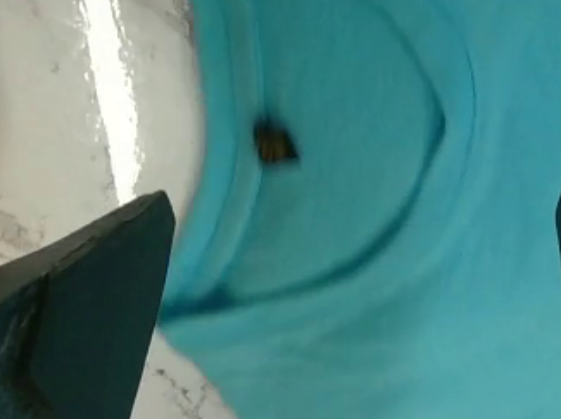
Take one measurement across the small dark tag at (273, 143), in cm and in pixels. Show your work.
Physical size ≈ 1.7 cm
Edges: (265, 118), (280, 162)
Size in pixels = √((280 - 265)² + (162 - 118)²) = 46 px
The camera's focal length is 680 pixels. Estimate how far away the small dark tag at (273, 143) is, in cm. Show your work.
Depth = focal length · physical size / size in pixels = 680 · 1.7 / 46 = 25.1 cm
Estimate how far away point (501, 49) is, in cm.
25.1
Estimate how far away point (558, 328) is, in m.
0.319
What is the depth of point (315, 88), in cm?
24.1
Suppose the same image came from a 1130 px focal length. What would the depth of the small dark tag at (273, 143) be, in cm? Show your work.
Depth = focal length · physical size / size in pixels = 1130 · 1.7 / 46 = 41.8 cm
